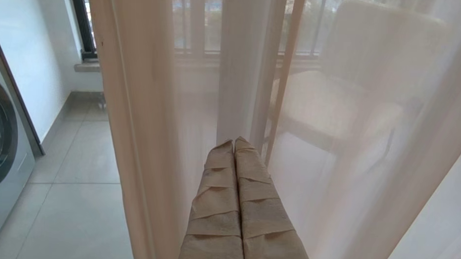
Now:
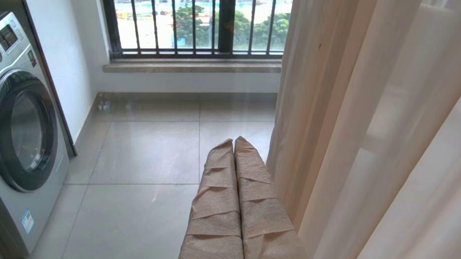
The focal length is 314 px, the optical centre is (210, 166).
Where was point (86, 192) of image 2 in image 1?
[49, 191]
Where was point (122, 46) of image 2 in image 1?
[95, 45]
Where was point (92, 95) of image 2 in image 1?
[64, 94]
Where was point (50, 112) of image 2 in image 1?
[8, 112]
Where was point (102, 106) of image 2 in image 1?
[73, 106]
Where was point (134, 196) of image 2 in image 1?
[96, 195]
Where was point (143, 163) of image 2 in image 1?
[109, 162]
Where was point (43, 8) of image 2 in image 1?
[3, 7]
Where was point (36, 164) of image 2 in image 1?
out of view
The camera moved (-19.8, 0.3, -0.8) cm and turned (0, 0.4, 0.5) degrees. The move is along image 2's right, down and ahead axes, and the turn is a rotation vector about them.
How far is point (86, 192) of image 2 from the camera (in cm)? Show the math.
In image 1: (49, 191)
Lens distortion: small
Corrected for the turn = (49, 191) rotated by (0, -0.4, -0.5) degrees = (46, 193)
Parallax in x = 46 - 86 = -40 px
Pixels from centre = 46 - 210 = -164 px
Depth = (focal length · move right - pixels from centre · move ahead) / parallax = (314 · (-19.8) - (-164) · (-0.8)) / (-40) = (-6217.2 - 131.2) / (-40) = -6348.4 / (-40) = 158.7 cm
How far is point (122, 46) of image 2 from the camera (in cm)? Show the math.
In image 1: (95, 45)
Lens distortion: small
Corrected for the turn = (95, 45) rotated by (0, -0.4, -0.5) degrees = (91, 46)
Parallax in x = 91 - 122 = -31 px
Pixels from centre = 91 - 210 = -119 px
Depth = (focal length · move right - pixels from centre · move ahead) / parallax = (314 · (-19.8) - (-119) · (-0.8)) / (-31) = (-6217.2 - 95.2) / (-31) = -6312.4 / (-31) = 203.6 cm
